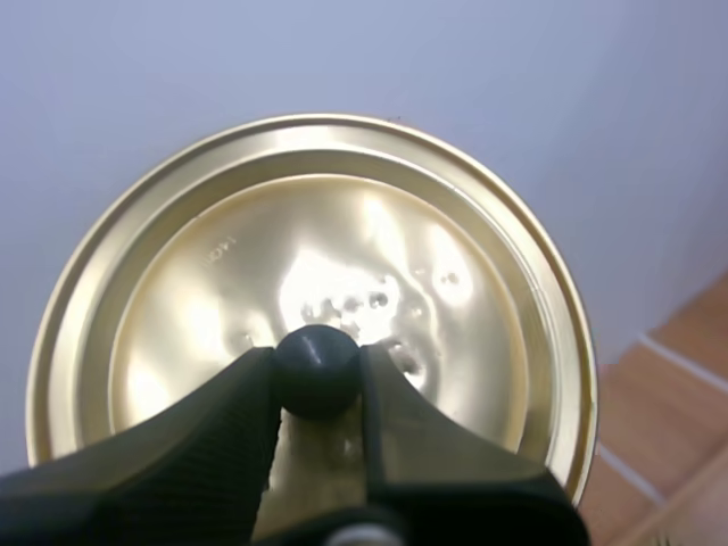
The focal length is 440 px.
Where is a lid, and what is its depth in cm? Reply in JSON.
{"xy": [347, 222], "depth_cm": 15.2}
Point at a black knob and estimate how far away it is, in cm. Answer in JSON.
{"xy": [316, 381], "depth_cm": 12.0}
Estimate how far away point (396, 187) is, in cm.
15.4
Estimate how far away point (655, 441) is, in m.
0.50
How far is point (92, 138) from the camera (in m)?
0.21
